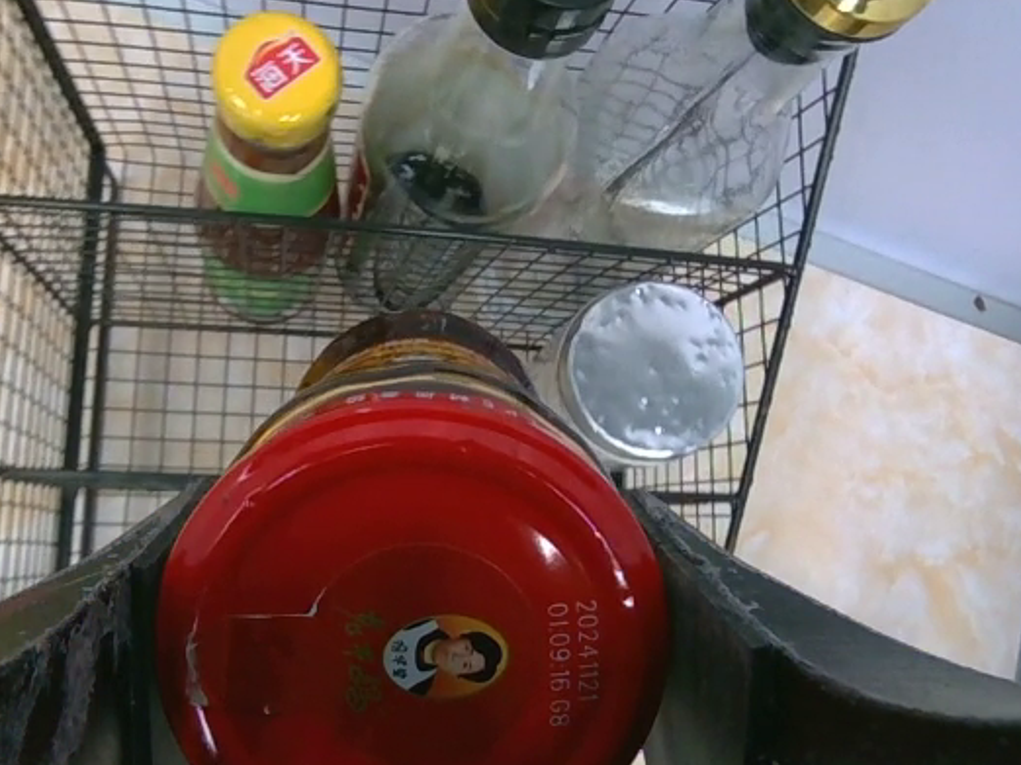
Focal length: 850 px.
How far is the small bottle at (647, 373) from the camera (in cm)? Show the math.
Real span ≈ 5.7 cm
Opposite edges: (585, 308), (711, 439)
Span in pixels = √((711 − 585)² + (439 − 308)²) = 182 px
Distance = focal length × real span / span in pixels = 850 × 5.7 / 182 = 26.6 cm
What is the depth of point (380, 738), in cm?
10.3
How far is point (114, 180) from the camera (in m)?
0.424
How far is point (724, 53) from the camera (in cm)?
19.7
